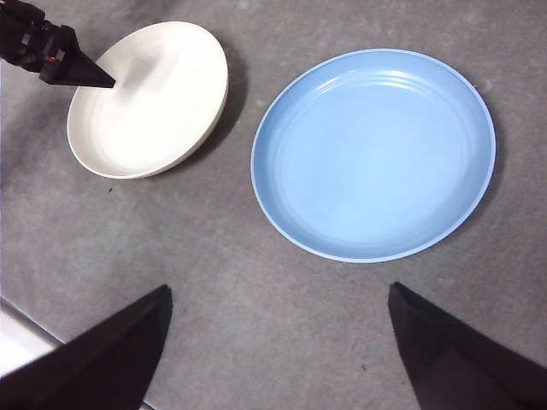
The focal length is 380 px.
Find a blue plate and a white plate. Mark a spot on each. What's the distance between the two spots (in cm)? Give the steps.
Blue plate: at (373, 155), depth: about 34.3 cm
White plate: at (133, 130), depth: about 43.2 cm
Difference across the image: about 25.0 cm
Depth difference = 43.2 - 34.3 = 8.9 cm
Distance = sqrt(difference across the image^2 + depth difference^2) = sqrt(25.0^2 + 8.9^2) = 26.5 cm
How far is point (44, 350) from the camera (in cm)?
37.0
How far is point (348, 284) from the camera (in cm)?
31.5
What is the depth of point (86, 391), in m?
0.078
